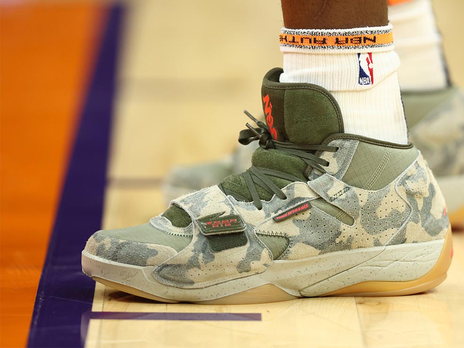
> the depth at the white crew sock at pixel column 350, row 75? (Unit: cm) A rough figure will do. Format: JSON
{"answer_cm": 101}
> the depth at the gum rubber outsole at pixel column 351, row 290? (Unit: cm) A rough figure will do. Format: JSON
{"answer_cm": 105}
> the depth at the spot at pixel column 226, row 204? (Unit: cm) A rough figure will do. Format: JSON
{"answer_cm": 102}
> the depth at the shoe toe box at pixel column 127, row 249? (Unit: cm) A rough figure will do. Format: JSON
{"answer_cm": 100}
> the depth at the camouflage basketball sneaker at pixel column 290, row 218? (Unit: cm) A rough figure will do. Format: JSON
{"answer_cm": 102}
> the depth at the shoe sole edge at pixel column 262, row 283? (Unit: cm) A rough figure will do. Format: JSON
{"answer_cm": 103}
